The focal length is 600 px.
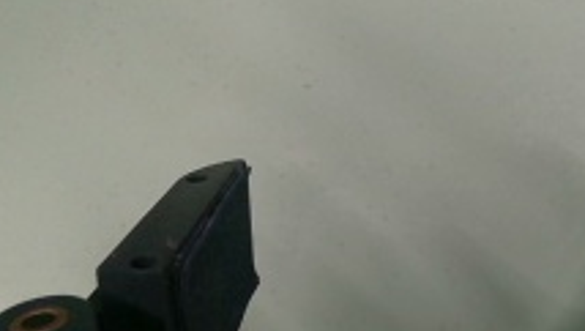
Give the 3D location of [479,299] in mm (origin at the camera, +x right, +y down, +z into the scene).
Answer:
(41, 30, 127)

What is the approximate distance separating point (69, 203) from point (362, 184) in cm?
7.0

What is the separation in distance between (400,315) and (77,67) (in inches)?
4.04

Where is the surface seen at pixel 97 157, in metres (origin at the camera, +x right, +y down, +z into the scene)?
(-0.047, -0.002, 0.152)

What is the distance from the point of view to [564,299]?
123 mm

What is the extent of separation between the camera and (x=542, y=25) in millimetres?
145

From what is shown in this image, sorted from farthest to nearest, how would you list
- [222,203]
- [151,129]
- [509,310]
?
[151,129] → [509,310] → [222,203]

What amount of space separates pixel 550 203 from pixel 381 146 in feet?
0.138

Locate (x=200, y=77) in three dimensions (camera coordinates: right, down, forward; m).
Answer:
(-0.022, -0.022, 0.155)

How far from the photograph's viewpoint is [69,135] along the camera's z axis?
15.5 cm

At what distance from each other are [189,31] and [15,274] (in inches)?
2.83

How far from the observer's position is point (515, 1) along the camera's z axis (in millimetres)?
149

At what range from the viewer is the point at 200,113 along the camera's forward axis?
15.2 centimetres

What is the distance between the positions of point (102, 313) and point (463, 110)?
0.100 m

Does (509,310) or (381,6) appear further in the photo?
(381,6)

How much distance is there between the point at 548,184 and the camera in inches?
5.20

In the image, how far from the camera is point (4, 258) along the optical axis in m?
0.147

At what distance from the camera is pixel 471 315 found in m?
0.126

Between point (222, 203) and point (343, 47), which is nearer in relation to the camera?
point (222, 203)

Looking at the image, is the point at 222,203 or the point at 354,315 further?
the point at 354,315

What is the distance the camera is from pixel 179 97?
0.154 metres

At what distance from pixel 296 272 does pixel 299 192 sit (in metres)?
0.019

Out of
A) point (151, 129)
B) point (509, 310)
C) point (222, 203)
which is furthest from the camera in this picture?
point (151, 129)
